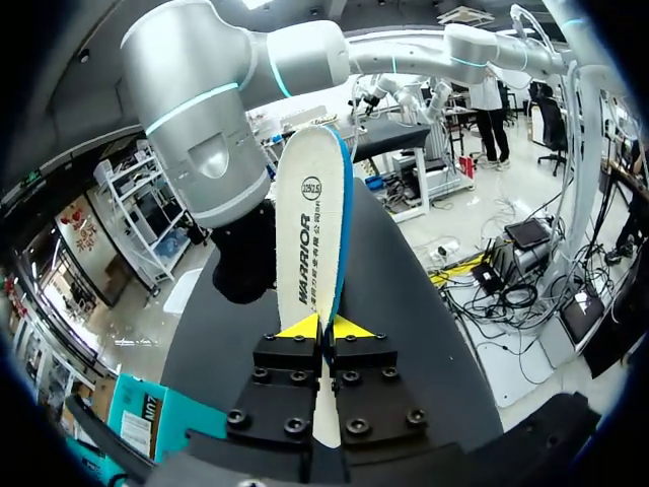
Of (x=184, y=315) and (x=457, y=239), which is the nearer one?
(x=184, y=315)

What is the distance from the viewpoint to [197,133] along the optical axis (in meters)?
0.13

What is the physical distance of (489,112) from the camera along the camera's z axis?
1.42 m

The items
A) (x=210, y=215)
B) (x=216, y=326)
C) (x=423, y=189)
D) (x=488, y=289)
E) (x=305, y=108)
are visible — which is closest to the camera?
(x=210, y=215)

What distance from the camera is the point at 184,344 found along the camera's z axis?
17.52 inches

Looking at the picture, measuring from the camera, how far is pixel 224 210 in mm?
177

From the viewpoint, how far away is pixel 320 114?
3.86 metres

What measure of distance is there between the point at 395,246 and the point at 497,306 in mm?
819

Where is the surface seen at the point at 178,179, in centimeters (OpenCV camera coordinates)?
(-12.9, -5.2, 15.0)

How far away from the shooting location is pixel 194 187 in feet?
0.51

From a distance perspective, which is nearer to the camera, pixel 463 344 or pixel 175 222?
pixel 463 344

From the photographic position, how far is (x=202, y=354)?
401 millimetres

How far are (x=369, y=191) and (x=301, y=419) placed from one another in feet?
2.44

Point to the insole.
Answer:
(311, 213)

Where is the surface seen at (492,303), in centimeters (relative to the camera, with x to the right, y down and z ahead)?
(84.7, 33.3, 81.7)

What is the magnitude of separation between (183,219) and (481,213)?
411.6cm

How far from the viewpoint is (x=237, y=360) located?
0.37 m

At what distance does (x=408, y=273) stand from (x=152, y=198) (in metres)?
3.49
